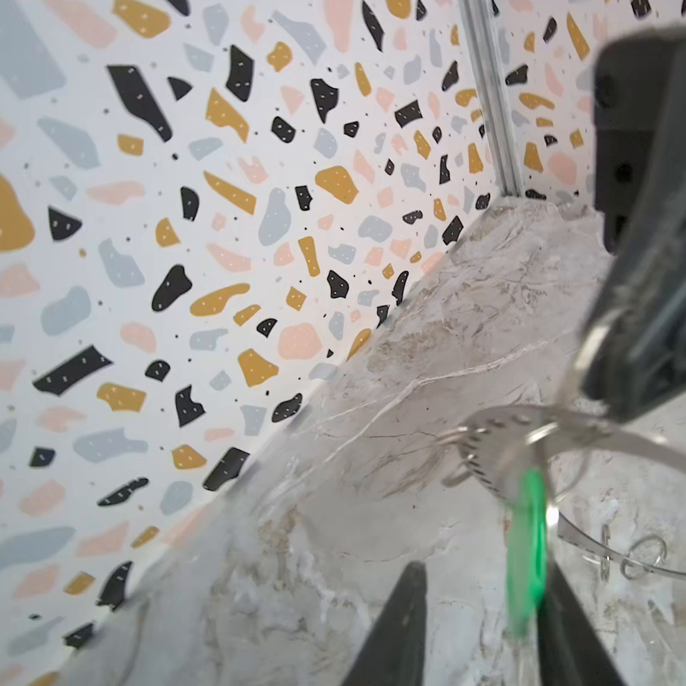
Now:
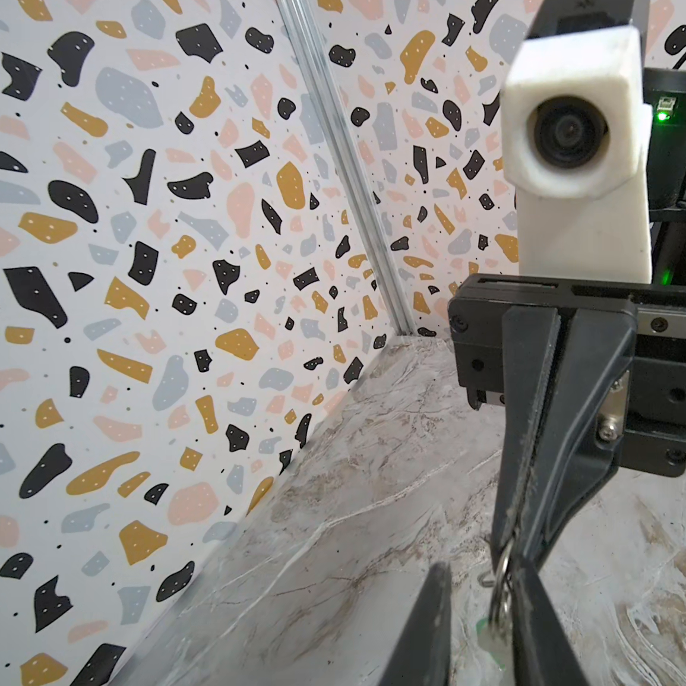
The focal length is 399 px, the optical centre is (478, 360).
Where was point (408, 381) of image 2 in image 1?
[511, 247]
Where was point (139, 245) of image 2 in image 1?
[234, 50]
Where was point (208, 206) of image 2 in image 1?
[304, 5]
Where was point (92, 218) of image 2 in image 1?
[184, 9]
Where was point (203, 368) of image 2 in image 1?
[304, 206]
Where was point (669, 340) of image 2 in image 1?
moved
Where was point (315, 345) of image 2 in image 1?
[415, 196]
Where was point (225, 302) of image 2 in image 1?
[324, 132]
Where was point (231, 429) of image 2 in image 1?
[332, 275]
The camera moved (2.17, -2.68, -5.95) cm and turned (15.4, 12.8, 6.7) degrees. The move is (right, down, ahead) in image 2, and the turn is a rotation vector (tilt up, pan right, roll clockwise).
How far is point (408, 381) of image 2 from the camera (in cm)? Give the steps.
In image 1: (511, 247)
Lens distortion: small, but non-square pixels can throw off triangulation
Depth by eye ≈ 73.8 cm
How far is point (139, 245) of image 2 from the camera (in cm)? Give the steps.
In image 1: (234, 50)
Lens distortion: small, but non-square pixels can throw off triangulation
Depth by eye ≈ 46.1 cm
